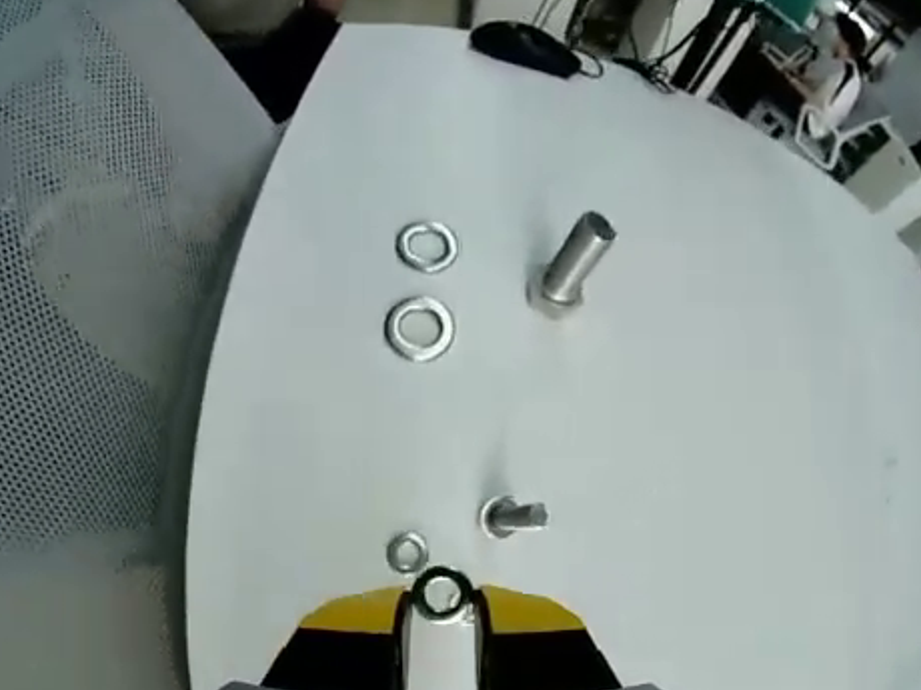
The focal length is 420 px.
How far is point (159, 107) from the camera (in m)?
0.166
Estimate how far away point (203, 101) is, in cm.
19.2
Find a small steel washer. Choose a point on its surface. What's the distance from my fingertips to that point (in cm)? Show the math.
Where the fingertips would meet: at (459, 575), depth ~ 12.8 cm
Small steel washer: at (415, 231), depth ~ 23.8 cm
Forward = object depth - fingertip depth = 23.8 - 12.8 = 11.0 cm
Right of the fingertips ~ -1.6 cm
Down from the fingertips ~ -15.8 cm
Total distance = sqrt(forward**2 + right**2 + down**2) = sqrt(11.0**2 + (-1.6)**2 + (-15.8)**2) = 19.3 cm
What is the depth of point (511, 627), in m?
0.081
